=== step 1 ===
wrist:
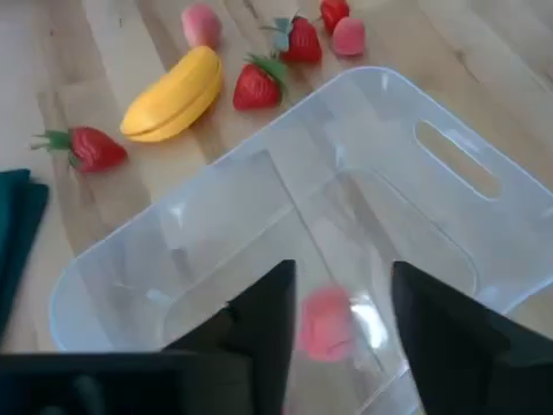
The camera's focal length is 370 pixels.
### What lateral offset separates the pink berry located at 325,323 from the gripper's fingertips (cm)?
0.2 cm to the left.

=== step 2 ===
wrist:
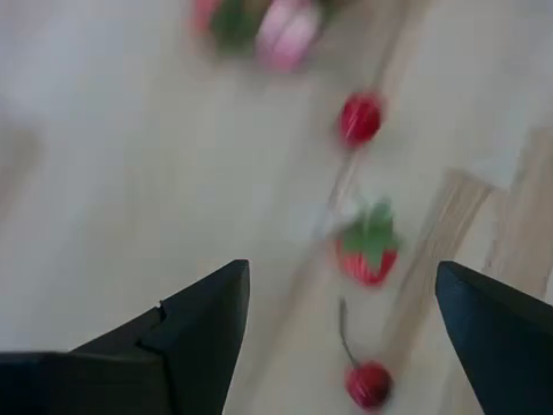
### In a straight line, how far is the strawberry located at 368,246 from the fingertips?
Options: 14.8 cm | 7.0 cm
7.0 cm

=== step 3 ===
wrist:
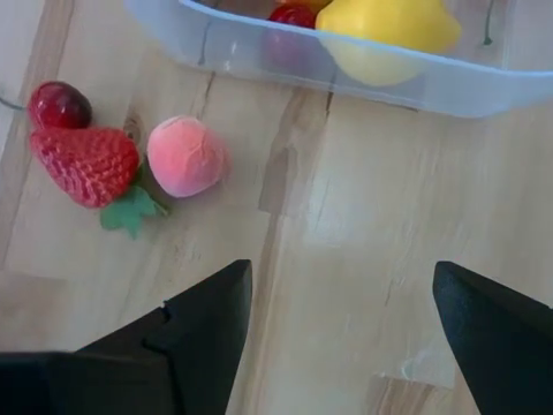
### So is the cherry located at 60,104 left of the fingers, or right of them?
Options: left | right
left

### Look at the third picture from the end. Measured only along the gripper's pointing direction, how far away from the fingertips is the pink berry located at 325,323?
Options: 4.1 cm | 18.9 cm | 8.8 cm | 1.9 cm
8.8 cm

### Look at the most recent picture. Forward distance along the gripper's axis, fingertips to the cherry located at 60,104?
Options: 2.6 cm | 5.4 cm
5.4 cm

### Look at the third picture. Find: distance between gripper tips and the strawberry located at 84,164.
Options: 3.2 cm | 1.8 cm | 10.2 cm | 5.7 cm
10.2 cm

